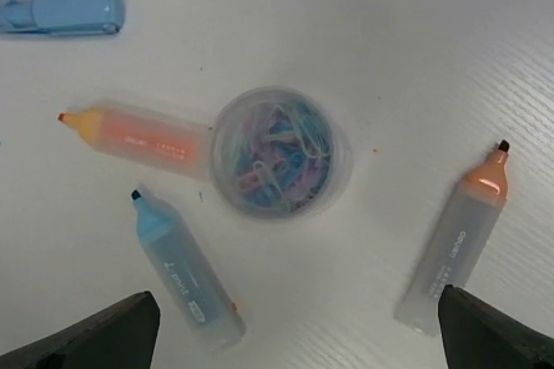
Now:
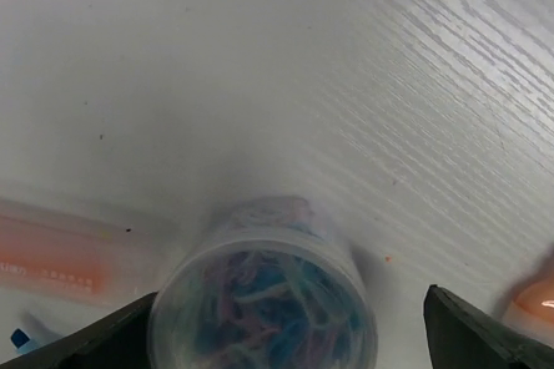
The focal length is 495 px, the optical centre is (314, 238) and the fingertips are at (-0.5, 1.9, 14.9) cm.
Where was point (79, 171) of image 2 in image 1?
[186, 89]
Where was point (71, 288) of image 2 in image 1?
[172, 156]
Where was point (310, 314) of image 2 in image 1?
[306, 150]
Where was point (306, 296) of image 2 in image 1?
[305, 139]
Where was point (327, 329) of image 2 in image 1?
[316, 159]
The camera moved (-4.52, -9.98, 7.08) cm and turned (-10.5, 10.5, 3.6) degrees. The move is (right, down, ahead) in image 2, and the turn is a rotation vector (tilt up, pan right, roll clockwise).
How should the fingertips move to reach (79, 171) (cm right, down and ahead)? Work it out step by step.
Match in image 1: (186, 89)
Lens distortion: small
With the camera's turn undone = (186, 89) rotated by (10.5, -10.5, -3.6) degrees = (54, -20)
Parallax in y = -20 - 171 = -191 px
Pixels from centre = -20 - 238 = -258 px
Depth = (focal length * move down - pixels from centre * move ahead) / parallax = (495 * (-9.98) - (-258) * 7.08) / (-191) = (-4940.1 - (-1826.64)) / (-191) = -3113.46 / (-191) = 16.3 cm
Right of the camera = (x - centre x) * depth / focal length = (79 - 314) * 16.3 / 495 = -7.7 cm
Down from the camera = (y - centre y) * depth / focal length = (171 - 238) * 16.3 / 495 = -2.2 cm
Offset = (right, down, depth) - fingertips = (-7.7, -2.2, 16.3) - (-0.5, 1.9, 14.9) = (-7.2, -4.1, 1.4) cm
Would closing now pinch that exact spot? no
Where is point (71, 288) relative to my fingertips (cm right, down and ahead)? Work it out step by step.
Match in image 1: (172, 156)
Lens distortion: small
With the camera's turn undone = (172, 156) rotated by (10.5, -10.5, -3.6) degrees = (48, 62)
Parallax in y = 62 - 288 = -226 px
Pixels from centre = 62 - 238 = -176 px
Depth = (focal length * move down - pixels from centre * move ahead) / parallax = (495 * (-9.98) - (-176) * 7.08) / (-226) = (-4940.1 - (-1246.08)) / (-226) = -3694.02 / (-226) = 16.3 cm
Right of the camera = (x - centre x) * depth / focal length = (71 - 314) * 16.3 / 495 = -8.0 cm
Down from the camera = (y - centre y) * depth / focal length = (288 - 238) * 16.3 / 495 = 1.6 cm
Offset = (right, down, depth) - fingertips = (-8.0, 1.6, 16.3) - (-0.5, 1.9, 14.9) = (-7.5, -0.3, 1.4) cm
Would closing now pinch that exact spot? no
